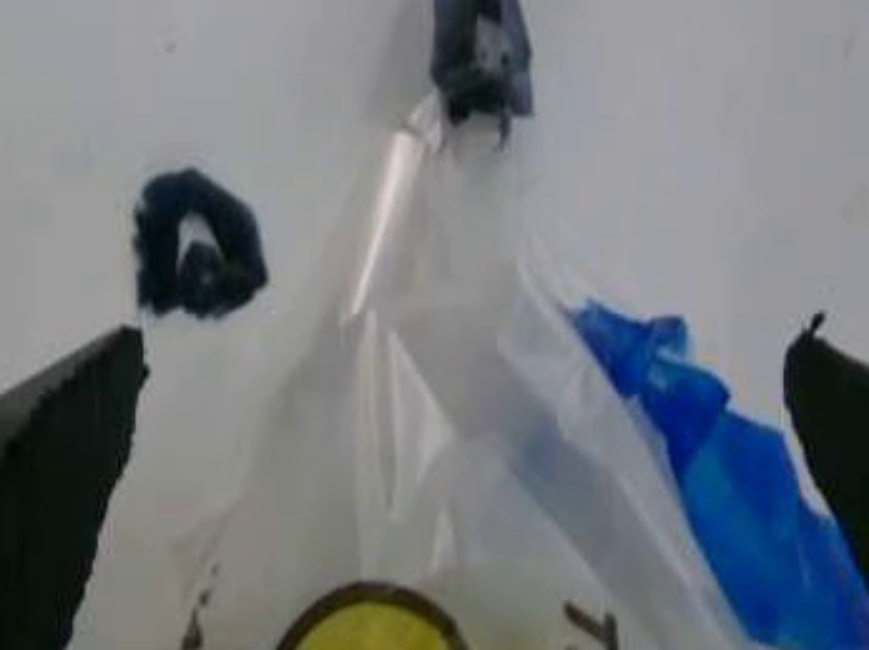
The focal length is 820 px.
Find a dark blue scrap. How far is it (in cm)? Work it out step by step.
Location: (204, 279)
Opposite edges: (137, 250), (259, 237)
Size in pixels = sqrt((259 - 137)**2 + (250 - 237)**2) = 123 px
Real size ~ 5.4 cm
Distance from the camera = focal length * real size / size in pixels = 820 * 5.4 / 123 = 36.0 cm
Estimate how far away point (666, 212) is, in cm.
47.6
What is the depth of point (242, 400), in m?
0.39
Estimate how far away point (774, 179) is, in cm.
50.5
